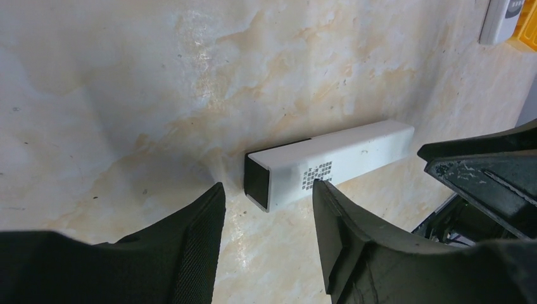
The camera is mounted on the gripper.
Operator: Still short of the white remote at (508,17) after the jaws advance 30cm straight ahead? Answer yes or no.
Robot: No.
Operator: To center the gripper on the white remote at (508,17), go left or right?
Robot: The answer is right.
